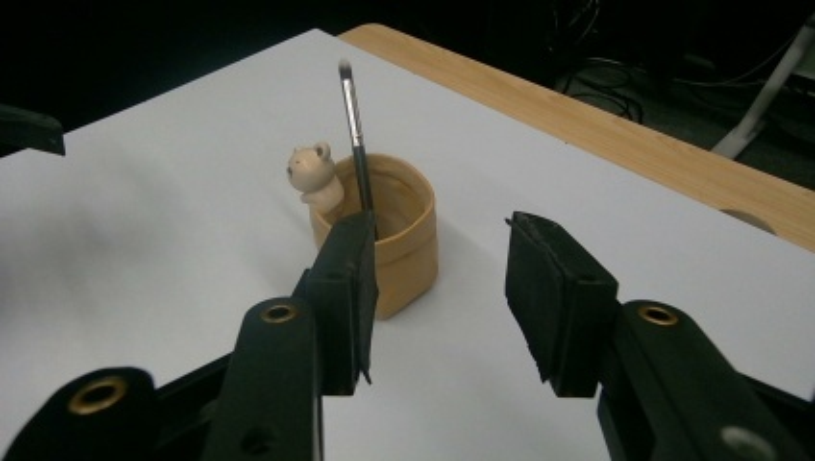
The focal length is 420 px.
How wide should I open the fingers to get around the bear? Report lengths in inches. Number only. 0.9
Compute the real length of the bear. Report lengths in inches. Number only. 1.5
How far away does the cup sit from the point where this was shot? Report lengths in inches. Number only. 8.8
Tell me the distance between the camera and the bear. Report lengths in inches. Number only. 8.9
